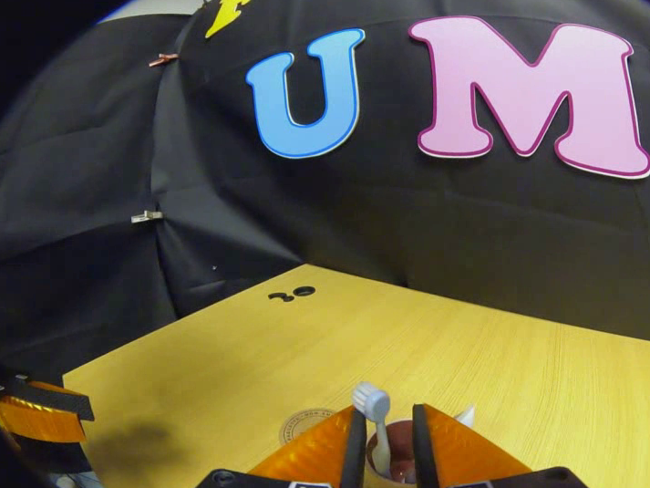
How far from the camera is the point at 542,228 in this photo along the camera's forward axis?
36.0 cm

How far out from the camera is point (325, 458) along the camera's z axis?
3.28 inches

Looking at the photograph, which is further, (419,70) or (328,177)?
(328,177)

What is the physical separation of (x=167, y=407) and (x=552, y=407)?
52.0cm

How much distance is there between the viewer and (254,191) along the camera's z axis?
0.799 metres

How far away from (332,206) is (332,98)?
0.856 feet

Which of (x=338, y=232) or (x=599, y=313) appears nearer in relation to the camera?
(x=599, y=313)

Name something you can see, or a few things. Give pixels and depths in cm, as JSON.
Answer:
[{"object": "toothbrush", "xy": [372, 399], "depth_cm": 12.1}]

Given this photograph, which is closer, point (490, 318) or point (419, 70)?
point (419, 70)

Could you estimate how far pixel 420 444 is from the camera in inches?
3.44

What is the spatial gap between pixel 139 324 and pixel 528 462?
115.7cm

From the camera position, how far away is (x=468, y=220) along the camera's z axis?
44.6 cm

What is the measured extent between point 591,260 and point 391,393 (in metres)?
0.377

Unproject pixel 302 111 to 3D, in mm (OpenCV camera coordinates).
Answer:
(-61, -316, 571)

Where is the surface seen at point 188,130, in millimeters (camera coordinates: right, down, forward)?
(-486, -446, 871)

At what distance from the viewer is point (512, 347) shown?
1.179 ft

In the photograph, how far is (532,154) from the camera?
330 millimetres

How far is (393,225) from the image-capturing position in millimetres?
558
